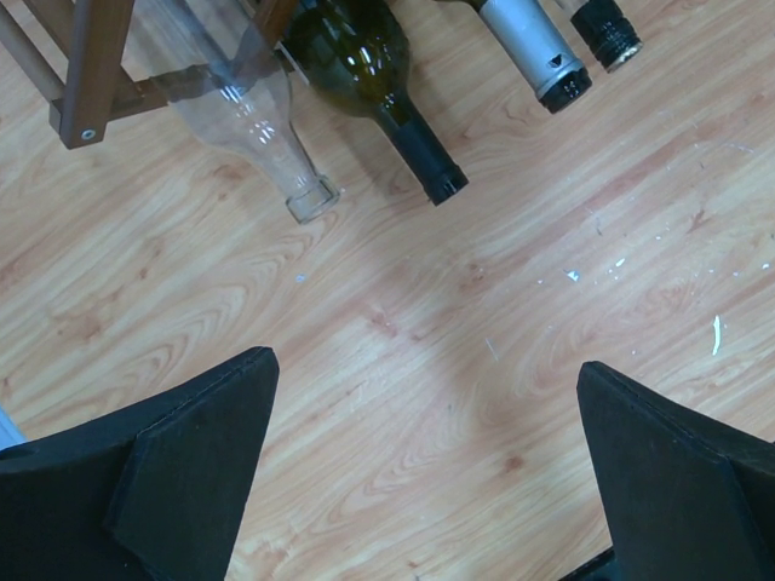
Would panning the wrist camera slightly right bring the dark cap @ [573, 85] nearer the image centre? yes
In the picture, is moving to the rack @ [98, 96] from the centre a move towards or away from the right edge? away from
